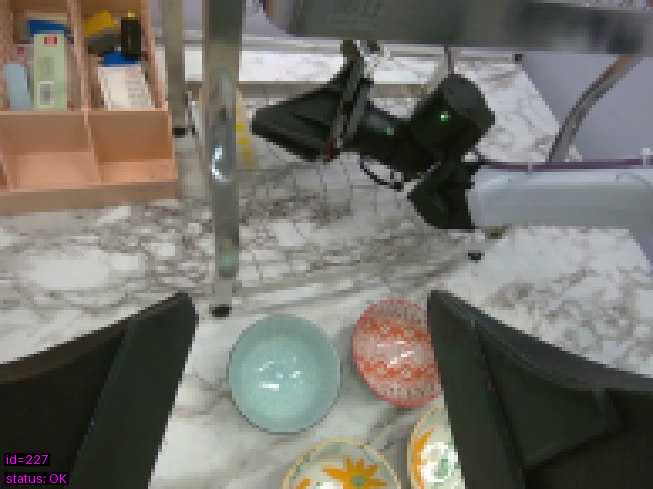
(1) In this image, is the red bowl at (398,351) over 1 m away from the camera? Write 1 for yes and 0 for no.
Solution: 0
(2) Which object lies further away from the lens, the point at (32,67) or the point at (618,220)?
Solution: point at (32,67)
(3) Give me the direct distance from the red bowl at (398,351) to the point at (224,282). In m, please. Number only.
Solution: 0.232
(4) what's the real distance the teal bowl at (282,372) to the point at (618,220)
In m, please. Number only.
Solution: 0.358
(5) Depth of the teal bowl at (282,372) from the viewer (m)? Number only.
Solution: 0.435
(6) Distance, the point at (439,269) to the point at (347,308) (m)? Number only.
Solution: 0.160
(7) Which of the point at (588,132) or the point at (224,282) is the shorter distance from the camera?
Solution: point at (224,282)
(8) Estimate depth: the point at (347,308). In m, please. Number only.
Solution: 0.506
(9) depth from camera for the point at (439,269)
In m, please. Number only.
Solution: 0.577
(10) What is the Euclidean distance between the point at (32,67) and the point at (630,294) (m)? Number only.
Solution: 0.920
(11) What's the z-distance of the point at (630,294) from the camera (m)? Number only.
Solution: 0.676
